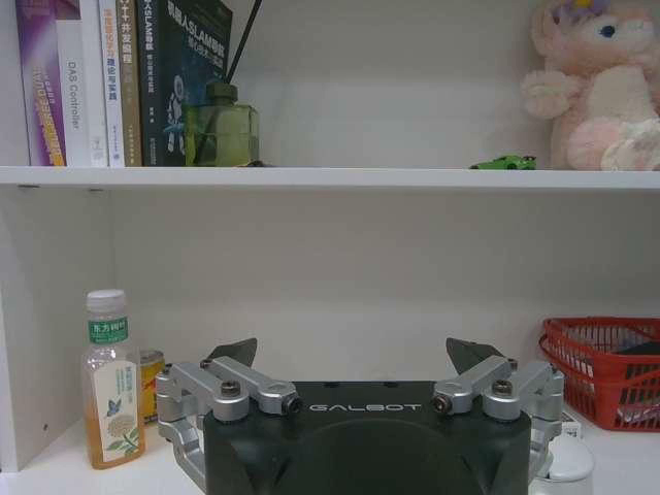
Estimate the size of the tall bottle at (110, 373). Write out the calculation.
Real size ≈ 20.6 cm
Edge pixels: (106, 290), (116, 464)
Size in the image = √((116 - 106)² + (464 - 290)²) = 174 px
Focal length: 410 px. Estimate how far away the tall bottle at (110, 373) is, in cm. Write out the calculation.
Depth = focal length × real size / size in the image = 410 × 20.6 / 174 = 48.5 cm
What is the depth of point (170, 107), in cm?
49.3
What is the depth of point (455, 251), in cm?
68.6
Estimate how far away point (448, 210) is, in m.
0.677
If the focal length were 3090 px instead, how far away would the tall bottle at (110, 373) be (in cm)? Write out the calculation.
Depth = focal length × real size / size in the image = 3090 × 20.6 / 174 = 365.8 cm
